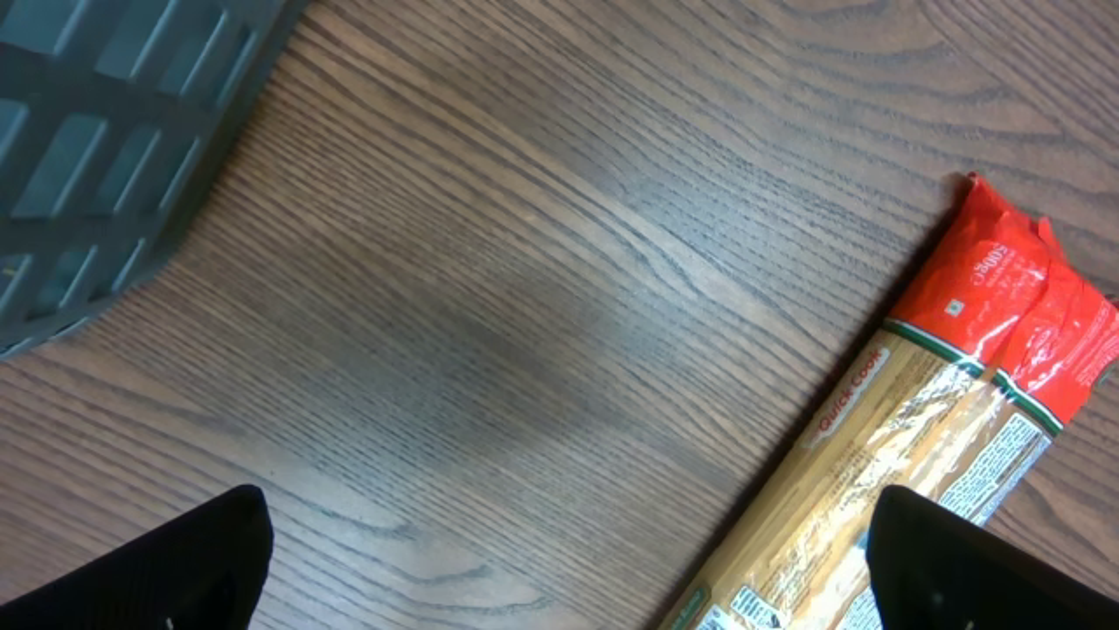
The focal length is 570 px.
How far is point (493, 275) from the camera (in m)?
0.23
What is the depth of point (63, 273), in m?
0.17
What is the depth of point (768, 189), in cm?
23.1
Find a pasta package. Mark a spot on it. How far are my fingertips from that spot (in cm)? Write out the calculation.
Where the fingertips would meet: pixel (556, 518), depth ≈ 9.5 cm
Pasta package: pixel (981, 364), depth ≈ 21.7 cm
Forward = object depth − fingertip depth = 21.7 − 9.5 = 12.2 cm
Right of the fingertips ≈ 16.3 cm
Down from the fingertips ≈ -1.5 cm
Straight-line distance = √(forward² + right² + down²) = √(12.2² + 16.3² + (-1.5)²) = 20.4 cm
